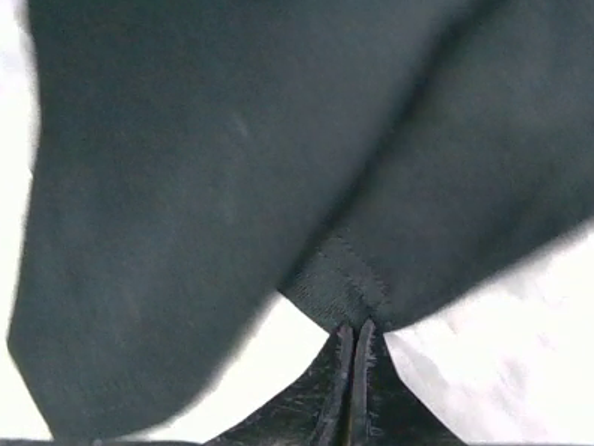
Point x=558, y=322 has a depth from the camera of 136 mm.
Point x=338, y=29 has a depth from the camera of 132 mm.
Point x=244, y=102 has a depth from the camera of 141 mm.
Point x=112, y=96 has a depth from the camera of 149 mm.
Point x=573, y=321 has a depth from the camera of 135 mm.
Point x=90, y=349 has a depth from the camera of 163 mm.
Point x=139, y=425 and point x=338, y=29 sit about 116 mm from each other.
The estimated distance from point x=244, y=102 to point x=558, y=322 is 92 mm.
